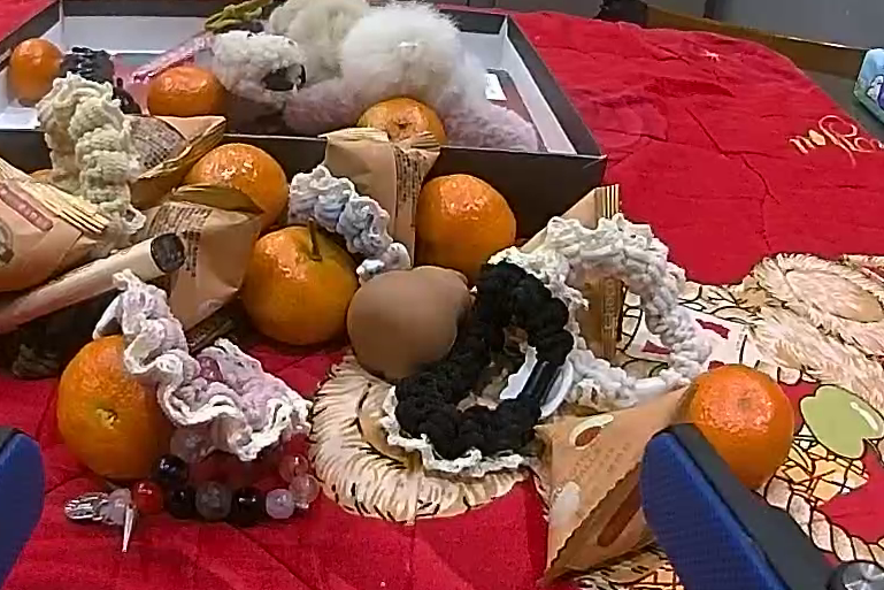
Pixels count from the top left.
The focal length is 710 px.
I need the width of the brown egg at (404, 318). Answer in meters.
0.041

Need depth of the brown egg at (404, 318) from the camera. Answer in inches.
8.4

